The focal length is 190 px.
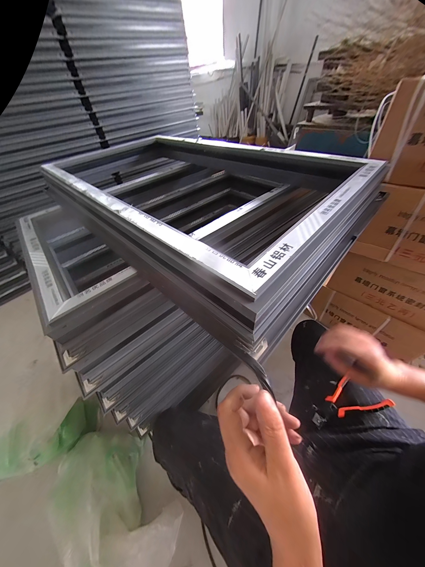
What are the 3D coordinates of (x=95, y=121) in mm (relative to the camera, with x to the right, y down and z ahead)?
(-797, -1106, 1275)

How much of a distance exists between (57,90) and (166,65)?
753 millimetres

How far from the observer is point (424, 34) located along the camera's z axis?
0.553m

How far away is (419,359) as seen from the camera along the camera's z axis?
2.567ft

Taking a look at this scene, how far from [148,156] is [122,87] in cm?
81.3

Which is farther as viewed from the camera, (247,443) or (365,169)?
(365,169)

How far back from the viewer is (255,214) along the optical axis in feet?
1.590

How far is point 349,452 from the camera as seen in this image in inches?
14.05

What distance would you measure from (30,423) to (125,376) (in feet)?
1.841

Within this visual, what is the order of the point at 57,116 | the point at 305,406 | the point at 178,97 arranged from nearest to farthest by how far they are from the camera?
the point at 305,406, the point at 57,116, the point at 178,97

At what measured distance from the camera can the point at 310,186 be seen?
0.521 m

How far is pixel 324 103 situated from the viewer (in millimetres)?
1098

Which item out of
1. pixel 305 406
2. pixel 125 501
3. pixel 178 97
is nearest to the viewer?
pixel 305 406

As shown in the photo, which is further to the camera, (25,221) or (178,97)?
(178,97)

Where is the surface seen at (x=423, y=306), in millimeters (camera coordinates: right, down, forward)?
(784, 85, 693)

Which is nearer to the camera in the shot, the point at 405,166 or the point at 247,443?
the point at 247,443

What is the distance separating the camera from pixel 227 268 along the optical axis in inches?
8.31

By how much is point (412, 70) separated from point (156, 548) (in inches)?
71.09

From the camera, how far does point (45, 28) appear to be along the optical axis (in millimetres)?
970

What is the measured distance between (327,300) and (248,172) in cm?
73.6

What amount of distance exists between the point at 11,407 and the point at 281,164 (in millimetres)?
1237

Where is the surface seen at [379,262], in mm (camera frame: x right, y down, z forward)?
(632, -79, 707)

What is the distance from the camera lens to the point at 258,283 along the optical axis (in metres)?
0.193
